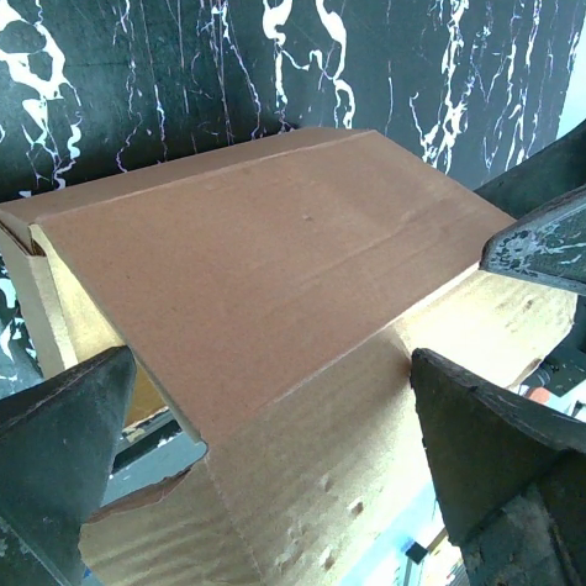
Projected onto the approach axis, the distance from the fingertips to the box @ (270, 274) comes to 2 cm.
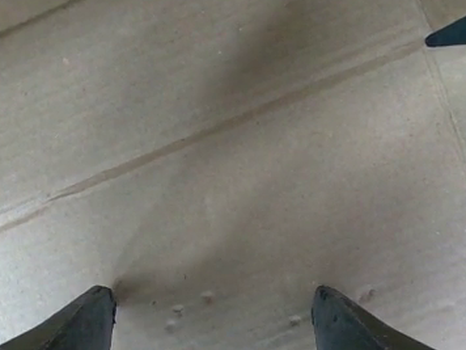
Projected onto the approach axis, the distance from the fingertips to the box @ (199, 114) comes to 4 cm.
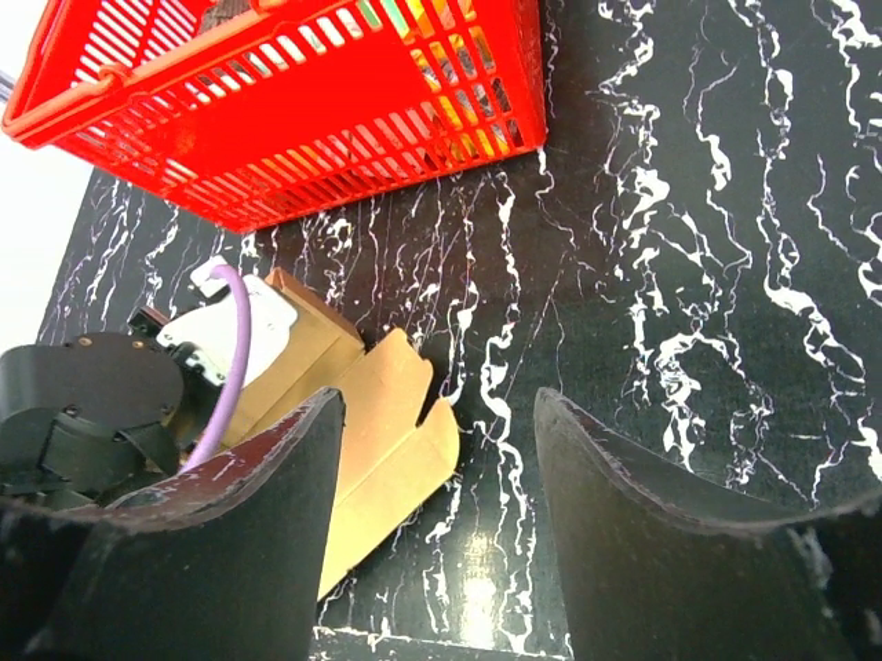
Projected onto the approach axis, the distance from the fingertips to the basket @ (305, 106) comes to 34 cm.
